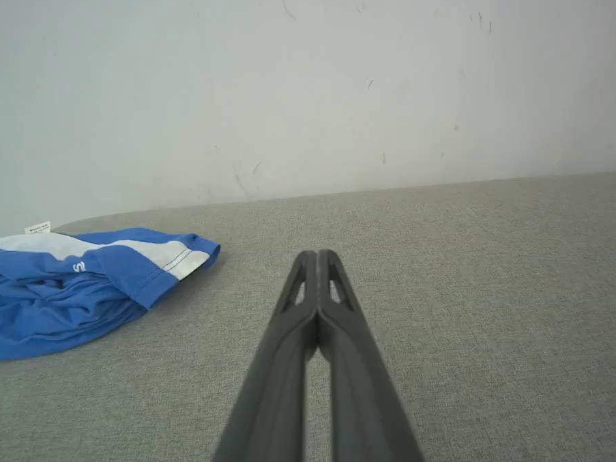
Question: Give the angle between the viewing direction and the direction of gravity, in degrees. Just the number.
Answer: 54

